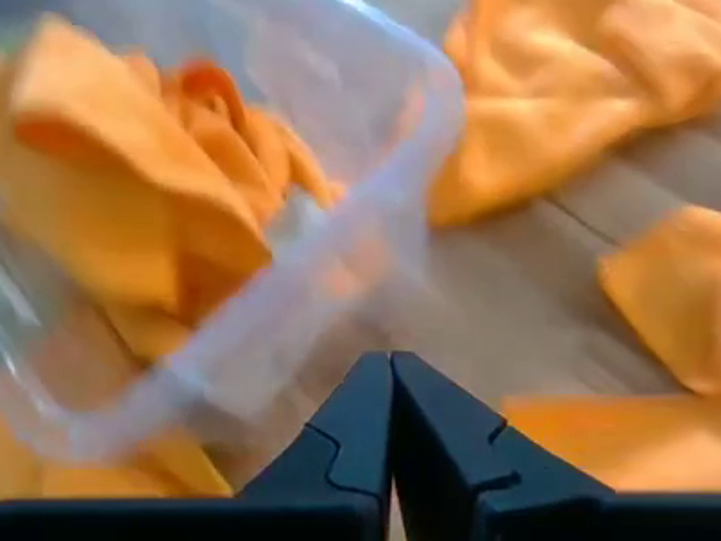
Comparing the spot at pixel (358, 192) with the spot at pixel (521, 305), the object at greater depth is the spot at pixel (521, 305).
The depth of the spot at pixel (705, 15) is 35.5cm.
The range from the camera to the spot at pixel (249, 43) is 29.5cm.
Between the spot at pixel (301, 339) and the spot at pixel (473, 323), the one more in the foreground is the spot at pixel (301, 339).
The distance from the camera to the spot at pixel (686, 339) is 28.5cm.
